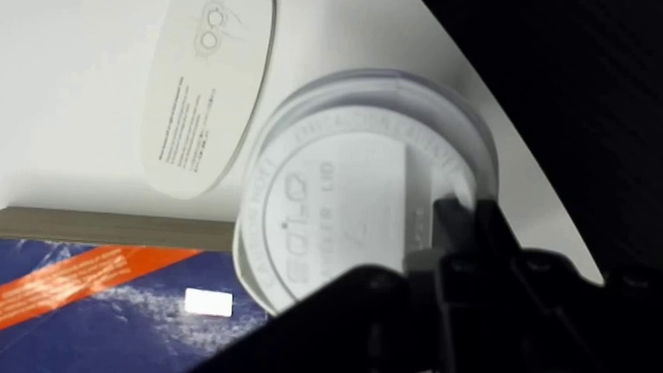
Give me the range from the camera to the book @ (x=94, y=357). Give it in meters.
0.357 meters

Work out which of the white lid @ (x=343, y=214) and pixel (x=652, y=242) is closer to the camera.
The white lid @ (x=343, y=214)

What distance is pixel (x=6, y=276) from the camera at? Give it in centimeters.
34.6 centimeters

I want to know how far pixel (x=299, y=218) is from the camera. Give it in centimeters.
18.8 centimeters

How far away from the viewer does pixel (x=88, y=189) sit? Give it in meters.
0.375 meters

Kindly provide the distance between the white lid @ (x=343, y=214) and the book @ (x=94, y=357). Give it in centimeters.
24.3 centimeters

